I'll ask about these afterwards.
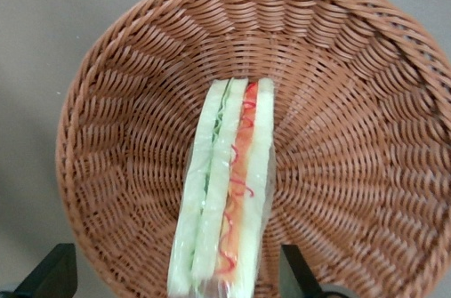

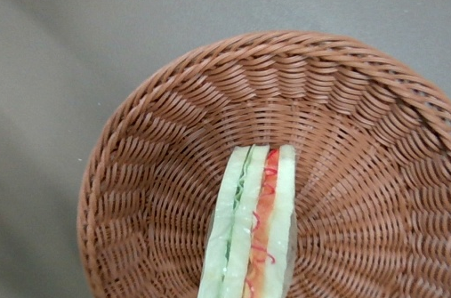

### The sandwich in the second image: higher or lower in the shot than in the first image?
lower

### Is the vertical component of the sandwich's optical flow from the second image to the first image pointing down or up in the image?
up

